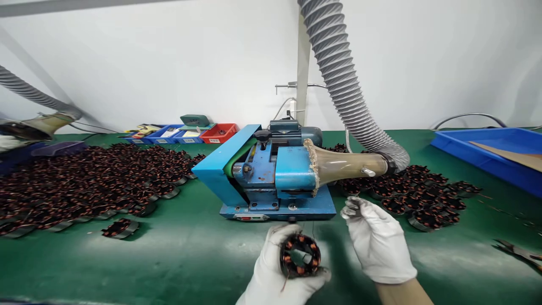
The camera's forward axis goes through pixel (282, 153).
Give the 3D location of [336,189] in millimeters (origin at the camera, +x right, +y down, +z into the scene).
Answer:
(178, 156, 440)

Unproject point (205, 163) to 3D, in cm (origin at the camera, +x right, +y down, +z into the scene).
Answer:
(-12.9, 2.2, 22.7)

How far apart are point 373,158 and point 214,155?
0.33 meters

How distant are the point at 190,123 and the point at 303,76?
693mm

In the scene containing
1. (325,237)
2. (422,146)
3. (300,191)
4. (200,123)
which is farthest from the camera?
(200,123)

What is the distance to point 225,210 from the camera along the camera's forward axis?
12.74 inches

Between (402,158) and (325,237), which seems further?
(325,237)

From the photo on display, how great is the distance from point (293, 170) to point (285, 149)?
0.10 metres

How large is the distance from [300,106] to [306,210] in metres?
0.55

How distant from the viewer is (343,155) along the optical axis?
0.981ft

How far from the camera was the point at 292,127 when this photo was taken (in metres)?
0.44

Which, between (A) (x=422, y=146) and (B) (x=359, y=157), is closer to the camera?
(B) (x=359, y=157)

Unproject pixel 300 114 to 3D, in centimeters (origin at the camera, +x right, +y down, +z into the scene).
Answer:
(8.8, -24.7, 63.8)

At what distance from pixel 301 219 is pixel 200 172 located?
270mm

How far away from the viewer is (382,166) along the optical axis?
29.0cm

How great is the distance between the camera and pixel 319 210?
0.31 metres

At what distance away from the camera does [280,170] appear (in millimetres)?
250

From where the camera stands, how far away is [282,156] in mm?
295

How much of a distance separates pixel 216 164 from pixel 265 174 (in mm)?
93

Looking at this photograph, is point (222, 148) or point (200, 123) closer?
point (222, 148)

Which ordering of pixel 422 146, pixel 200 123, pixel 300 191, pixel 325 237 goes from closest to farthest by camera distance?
pixel 300 191 < pixel 325 237 < pixel 422 146 < pixel 200 123

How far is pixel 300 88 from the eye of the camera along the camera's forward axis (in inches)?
21.48

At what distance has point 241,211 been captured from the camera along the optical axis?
319 millimetres
